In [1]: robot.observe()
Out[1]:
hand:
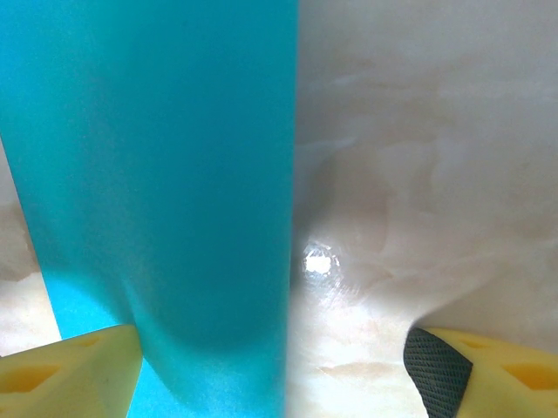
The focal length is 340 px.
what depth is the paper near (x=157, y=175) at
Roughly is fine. Roughly 3 inches
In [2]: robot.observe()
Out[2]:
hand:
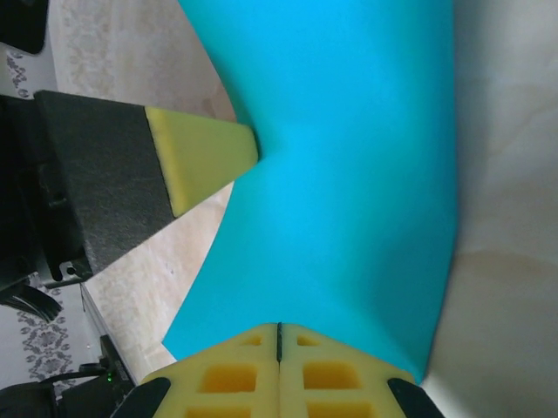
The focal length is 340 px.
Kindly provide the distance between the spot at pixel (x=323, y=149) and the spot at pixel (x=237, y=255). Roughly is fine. Roughly 3 inches
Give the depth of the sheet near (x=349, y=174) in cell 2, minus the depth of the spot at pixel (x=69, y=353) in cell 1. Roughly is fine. 1 inch
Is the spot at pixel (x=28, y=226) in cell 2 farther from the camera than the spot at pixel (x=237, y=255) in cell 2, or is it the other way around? The spot at pixel (x=237, y=255) in cell 2
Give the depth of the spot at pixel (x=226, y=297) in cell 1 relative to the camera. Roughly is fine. Roughly 4 inches
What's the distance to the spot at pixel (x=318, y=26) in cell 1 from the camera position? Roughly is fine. Roughly 3 inches
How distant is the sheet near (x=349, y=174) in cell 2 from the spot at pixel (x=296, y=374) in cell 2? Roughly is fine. Roughly 2 inches
